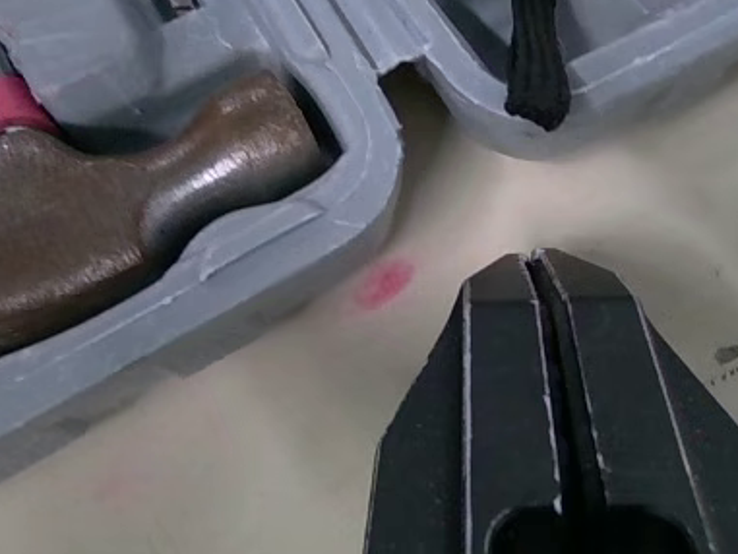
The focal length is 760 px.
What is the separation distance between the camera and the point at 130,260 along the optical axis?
9.5cm

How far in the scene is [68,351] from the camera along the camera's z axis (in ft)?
0.293

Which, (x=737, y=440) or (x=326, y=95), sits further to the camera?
(x=326, y=95)

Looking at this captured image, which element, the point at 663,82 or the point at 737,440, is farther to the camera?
the point at 663,82

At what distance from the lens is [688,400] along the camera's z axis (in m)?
0.066

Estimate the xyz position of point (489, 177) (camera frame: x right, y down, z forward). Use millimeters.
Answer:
(18, -15, 109)

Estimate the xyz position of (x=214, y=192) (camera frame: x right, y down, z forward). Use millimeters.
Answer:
(-19, -11, 98)

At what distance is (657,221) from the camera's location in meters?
0.104

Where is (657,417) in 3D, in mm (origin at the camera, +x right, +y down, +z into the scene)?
(25, 12, 63)

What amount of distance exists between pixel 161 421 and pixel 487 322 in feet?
0.163

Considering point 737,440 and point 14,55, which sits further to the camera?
point 14,55

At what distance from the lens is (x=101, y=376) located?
0.091 metres

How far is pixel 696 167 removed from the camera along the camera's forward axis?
0.343 ft

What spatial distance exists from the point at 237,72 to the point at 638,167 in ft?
0.199

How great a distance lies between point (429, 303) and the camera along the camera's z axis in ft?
0.346

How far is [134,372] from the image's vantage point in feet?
0.310

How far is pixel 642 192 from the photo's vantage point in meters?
0.105

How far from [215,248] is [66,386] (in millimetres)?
22

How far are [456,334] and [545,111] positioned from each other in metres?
0.030

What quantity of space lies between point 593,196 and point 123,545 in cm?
7.8

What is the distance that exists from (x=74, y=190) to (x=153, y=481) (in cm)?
3.8
